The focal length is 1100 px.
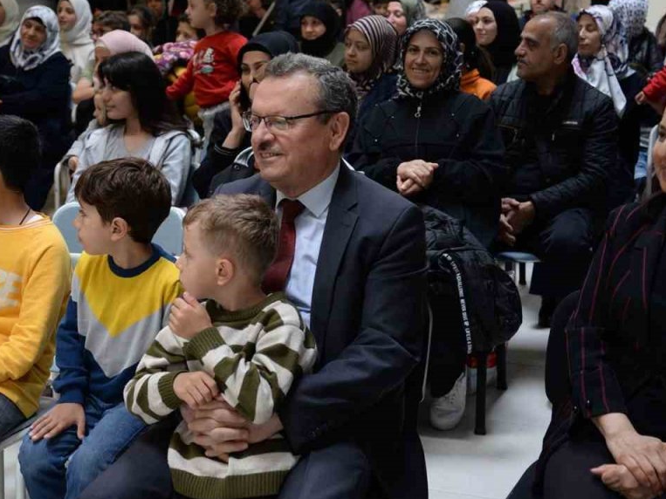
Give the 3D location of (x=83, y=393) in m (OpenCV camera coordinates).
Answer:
(-0.58, 0.34, 2.57)

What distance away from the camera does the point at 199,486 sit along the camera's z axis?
84.7 inches

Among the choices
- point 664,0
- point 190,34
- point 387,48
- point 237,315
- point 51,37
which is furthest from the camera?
point 664,0

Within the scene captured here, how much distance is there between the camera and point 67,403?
252 cm

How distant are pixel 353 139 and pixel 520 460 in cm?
133

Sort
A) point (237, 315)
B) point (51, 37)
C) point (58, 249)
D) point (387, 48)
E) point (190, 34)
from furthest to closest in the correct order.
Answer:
point (190, 34), point (51, 37), point (387, 48), point (58, 249), point (237, 315)

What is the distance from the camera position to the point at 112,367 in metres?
2.55

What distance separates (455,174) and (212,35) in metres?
2.03

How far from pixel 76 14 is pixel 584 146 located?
363 cm

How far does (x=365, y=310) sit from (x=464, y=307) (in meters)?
1.17

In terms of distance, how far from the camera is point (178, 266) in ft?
7.35

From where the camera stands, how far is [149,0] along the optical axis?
8129mm

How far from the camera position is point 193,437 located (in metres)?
2.18

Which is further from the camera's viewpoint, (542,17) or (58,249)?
(542,17)

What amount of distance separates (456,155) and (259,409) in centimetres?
197

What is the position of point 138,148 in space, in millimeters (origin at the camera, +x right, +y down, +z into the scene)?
(-704, -365, 3972)

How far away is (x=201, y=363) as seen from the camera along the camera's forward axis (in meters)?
2.16

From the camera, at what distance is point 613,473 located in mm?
2075

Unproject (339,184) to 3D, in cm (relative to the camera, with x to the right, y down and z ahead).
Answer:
(2, -14, 237)

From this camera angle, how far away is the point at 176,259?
2436 millimetres

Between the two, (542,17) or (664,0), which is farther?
(664,0)

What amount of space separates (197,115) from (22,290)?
9.40 feet

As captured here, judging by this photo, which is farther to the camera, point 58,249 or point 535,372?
point 535,372
